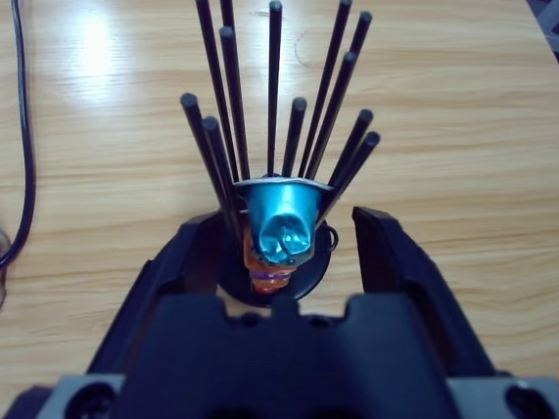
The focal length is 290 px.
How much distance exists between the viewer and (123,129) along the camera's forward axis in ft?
0.943

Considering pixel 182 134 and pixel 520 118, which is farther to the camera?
pixel 520 118

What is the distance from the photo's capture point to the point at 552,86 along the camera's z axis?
0.351 meters

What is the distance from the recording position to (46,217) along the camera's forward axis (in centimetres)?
25.3

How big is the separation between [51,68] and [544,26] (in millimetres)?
1937

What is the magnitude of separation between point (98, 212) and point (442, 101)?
36.9cm

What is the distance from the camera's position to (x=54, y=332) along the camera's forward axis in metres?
0.222

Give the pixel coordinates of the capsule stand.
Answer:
(271, 145)

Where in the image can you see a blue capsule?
(281,223)

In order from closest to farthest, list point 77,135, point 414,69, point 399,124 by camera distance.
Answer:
point 77,135 → point 399,124 → point 414,69

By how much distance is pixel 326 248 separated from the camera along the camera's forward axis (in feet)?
0.828

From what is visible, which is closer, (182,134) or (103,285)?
(103,285)

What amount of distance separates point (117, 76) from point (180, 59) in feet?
0.217

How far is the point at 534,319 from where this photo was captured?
250 millimetres

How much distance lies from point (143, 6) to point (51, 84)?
137 millimetres

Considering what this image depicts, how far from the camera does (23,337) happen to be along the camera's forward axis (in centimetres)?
21.9

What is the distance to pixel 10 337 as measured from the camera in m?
0.218

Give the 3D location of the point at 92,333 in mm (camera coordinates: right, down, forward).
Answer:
(-147, 97, 224)

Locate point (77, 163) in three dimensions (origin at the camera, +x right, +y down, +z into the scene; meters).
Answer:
(-0.185, -0.042, 0.272)
